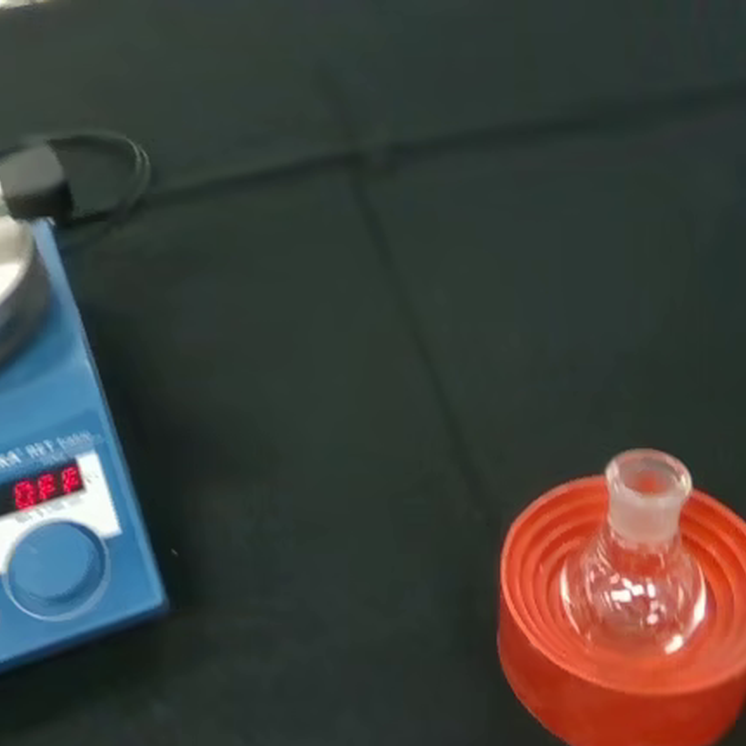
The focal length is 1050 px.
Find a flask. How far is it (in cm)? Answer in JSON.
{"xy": [637, 582], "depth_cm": 37.0}
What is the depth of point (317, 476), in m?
0.494
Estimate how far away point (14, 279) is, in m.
0.483
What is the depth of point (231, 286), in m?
0.602
